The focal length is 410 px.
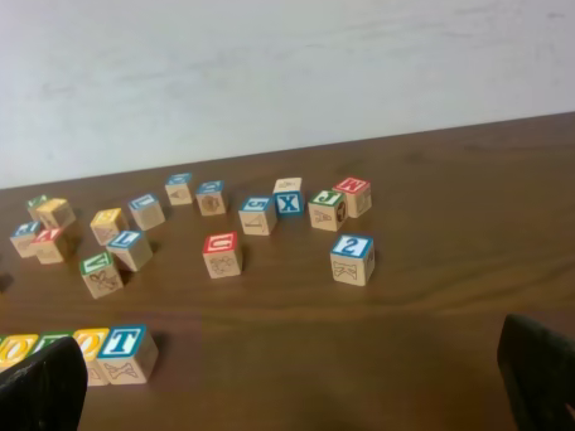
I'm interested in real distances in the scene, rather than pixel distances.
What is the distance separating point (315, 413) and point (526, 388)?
0.645 ft

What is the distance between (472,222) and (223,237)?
24.0 centimetres

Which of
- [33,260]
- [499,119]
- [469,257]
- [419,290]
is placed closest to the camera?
[419,290]

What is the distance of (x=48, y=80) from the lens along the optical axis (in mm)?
586

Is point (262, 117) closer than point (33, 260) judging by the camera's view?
No

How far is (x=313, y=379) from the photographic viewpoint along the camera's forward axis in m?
0.280

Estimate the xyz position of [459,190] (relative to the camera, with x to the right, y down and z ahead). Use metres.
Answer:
(0.187, -0.027, 0.448)

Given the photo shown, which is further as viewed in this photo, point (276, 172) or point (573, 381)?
point (276, 172)

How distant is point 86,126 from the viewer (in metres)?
0.622

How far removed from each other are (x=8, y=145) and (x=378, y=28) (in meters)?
0.595

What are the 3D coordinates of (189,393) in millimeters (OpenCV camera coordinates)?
(-69, 126, 286)

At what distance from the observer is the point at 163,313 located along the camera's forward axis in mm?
361

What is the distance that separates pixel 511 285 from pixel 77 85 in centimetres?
60.4

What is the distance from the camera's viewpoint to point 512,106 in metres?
0.574

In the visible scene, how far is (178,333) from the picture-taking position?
13.28 inches

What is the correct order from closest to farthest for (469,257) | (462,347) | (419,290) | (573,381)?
(573,381), (462,347), (419,290), (469,257)

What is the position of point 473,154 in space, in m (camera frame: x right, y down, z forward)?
(0.232, -0.076, 0.513)

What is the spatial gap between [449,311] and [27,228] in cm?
46.6

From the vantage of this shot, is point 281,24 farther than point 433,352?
Yes

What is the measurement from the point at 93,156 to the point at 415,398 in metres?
0.591

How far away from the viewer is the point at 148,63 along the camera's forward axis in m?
0.567

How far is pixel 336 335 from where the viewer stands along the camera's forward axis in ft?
1.013

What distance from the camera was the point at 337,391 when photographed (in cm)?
27.0
